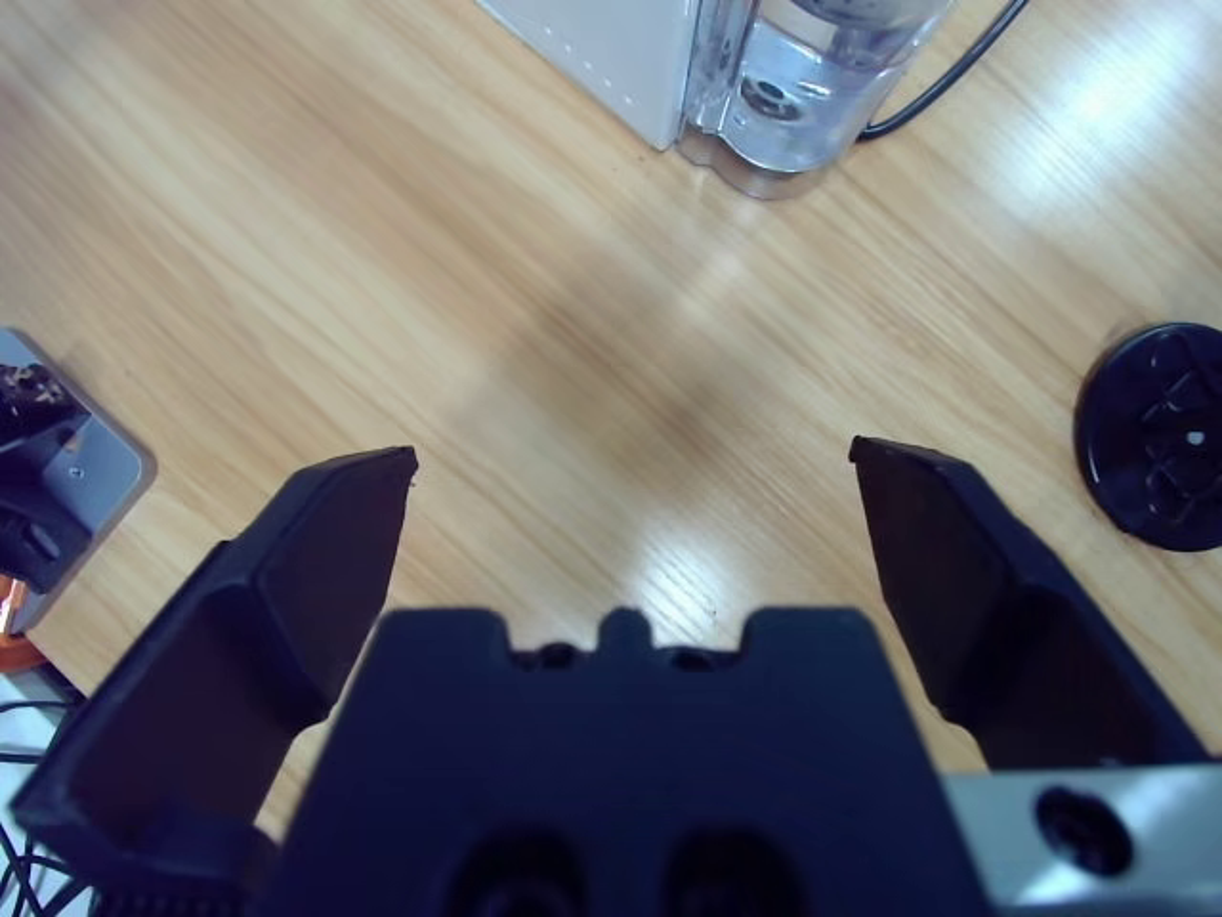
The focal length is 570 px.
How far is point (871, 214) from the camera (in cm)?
27.6
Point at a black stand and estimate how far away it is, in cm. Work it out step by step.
Location: (1169, 436)
Edges: (1147, 329), (1147, 541)
Apparent span = 541 - 329 = 212 px
Actual span: about 10.2 cm
Distance = focal length * actual span / apparent span = 570 * 10.2 / 212 = 27.4 cm
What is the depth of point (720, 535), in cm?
27.3
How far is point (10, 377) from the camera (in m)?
0.234
